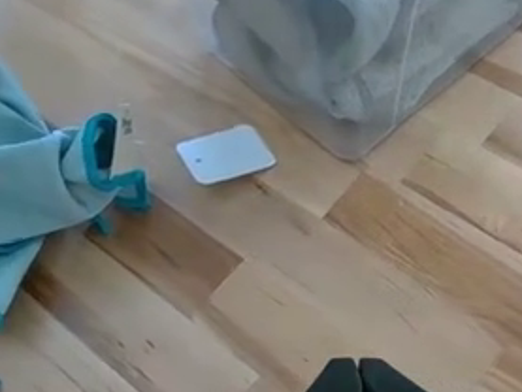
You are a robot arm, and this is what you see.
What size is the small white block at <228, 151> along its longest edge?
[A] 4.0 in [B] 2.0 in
B
